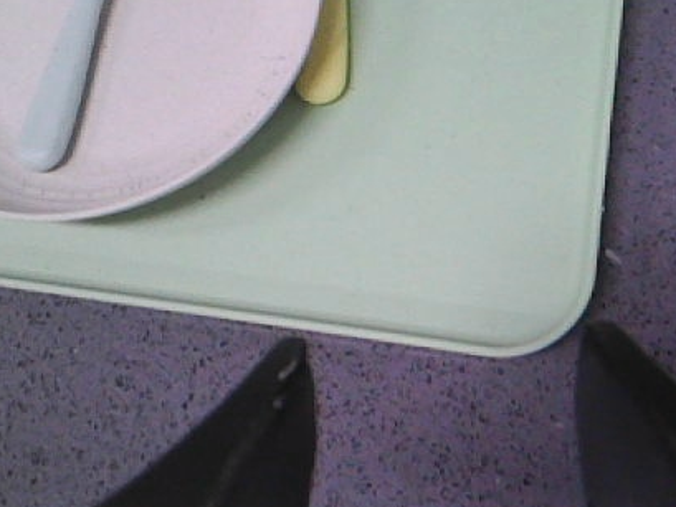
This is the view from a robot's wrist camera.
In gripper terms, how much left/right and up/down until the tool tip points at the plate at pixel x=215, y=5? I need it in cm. left 10.4 cm, then up 1.2 cm
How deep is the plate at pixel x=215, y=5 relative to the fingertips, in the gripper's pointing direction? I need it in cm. ~26.6 cm
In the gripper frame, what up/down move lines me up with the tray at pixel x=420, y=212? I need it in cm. down 5.8 cm
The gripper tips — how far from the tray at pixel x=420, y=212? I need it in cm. ~20.7 cm
